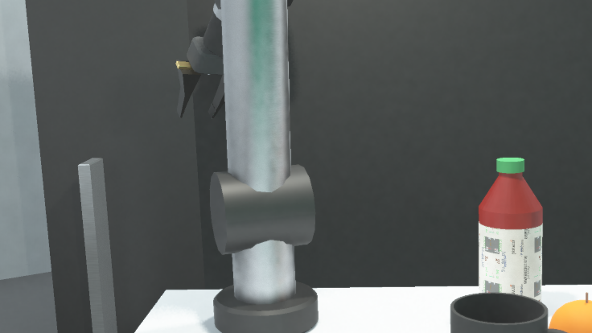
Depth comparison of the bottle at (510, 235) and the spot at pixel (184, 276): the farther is the spot at pixel (184, 276).
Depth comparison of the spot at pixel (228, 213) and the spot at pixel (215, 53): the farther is the spot at pixel (215, 53).
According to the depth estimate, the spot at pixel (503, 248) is 34.9 inches from the camera.
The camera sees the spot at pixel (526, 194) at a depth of 34.9 inches.
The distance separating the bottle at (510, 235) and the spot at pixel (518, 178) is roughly 2.5 inches.
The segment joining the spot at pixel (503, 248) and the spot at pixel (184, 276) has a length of 83.1 inches.
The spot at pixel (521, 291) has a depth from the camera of 35.1 inches.
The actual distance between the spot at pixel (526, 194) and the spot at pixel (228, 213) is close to 13.1 inches.
